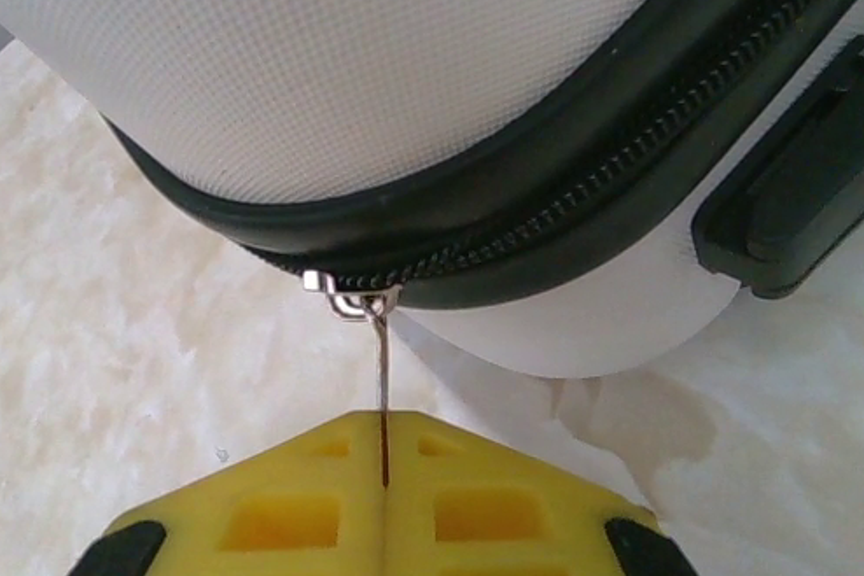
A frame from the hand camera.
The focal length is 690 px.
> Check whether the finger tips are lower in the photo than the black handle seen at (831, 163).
Yes.
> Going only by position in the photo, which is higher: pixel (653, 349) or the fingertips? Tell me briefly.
In the photo, pixel (653, 349) appears higher than the fingertips.
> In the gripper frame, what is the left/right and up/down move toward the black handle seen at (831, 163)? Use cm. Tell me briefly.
Move 6.3 cm to the right and 3.4 cm up.
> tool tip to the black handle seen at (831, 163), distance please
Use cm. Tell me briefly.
Looks like 7.4 cm.
